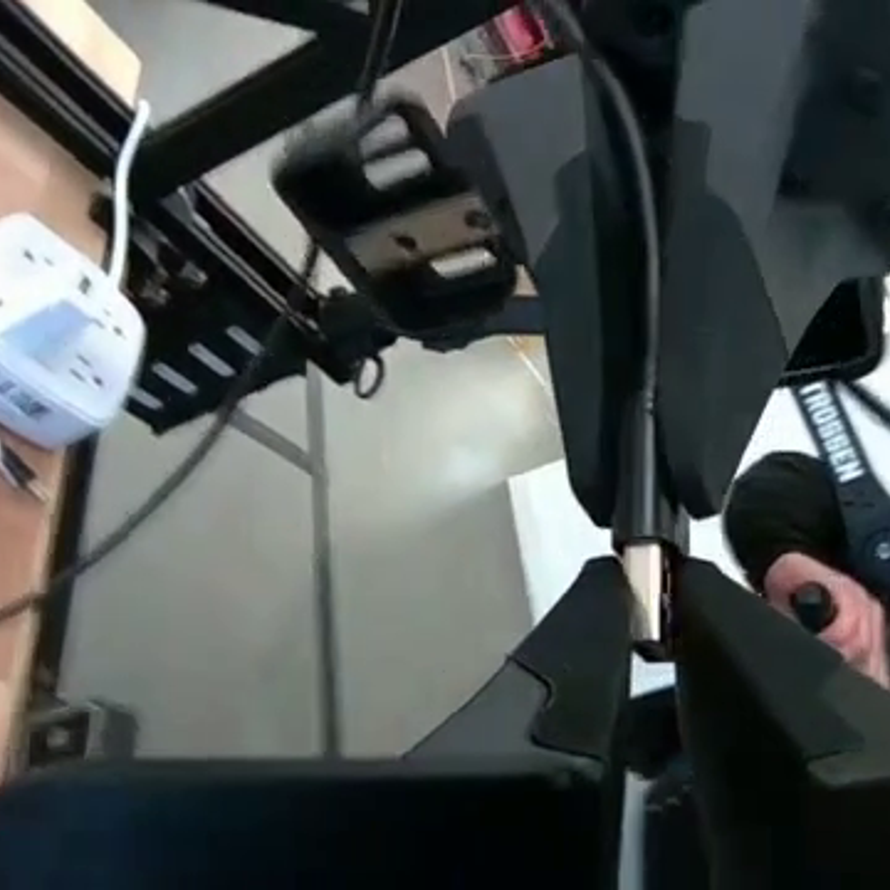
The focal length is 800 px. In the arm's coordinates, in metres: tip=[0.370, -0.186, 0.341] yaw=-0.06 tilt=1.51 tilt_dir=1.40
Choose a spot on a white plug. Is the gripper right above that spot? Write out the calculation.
White plug: at (23, 322)
Where the gripper would land: left of the picture
Gap right in the picture ≈ -0.076 m (measured parallel to the ground, though from here the point appears right of the landing spot)
Gap up in the picture ≈ 0.309 m
Picture right, in the arm's axes = (cos(yaw), sin(yaw)) = (cos(-0.06), sin(-0.06)) = (0.998, -0.060)
Picture up, in the arm's axes = (-sin(yaw), cos(yaw)) = (0.060, 0.998)
Move = gap right · picture right + gap up · picture up = -0.076 · (0.998, -0.060) + 0.309 · (0.060, 0.998) = (-0.057, 0.313) m
New position = tip + move = (0.370, -0.186) + (-0.057, 0.313) = (0.313, 0.127) m
Distance to move = √((-0.057)² + 0.313²) = 0.318 m
Lined up (within 0.02 m)? 0.318 ≥ 0.02, so no
